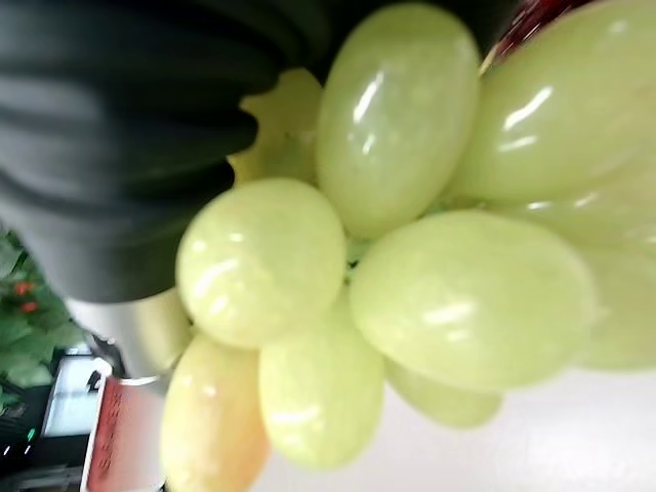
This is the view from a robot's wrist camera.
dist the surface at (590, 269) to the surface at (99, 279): 9.8 centimeters
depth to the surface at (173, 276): 7.4 centimeters
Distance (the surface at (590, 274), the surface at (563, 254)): 1.0 centimeters
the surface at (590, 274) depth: 5.6 centimeters
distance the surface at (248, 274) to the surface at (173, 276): 2.8 centimeters
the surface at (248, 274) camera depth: 5.6 centimeters
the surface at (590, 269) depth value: 6.1 centimeters
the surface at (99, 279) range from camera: 7.0 centimeters
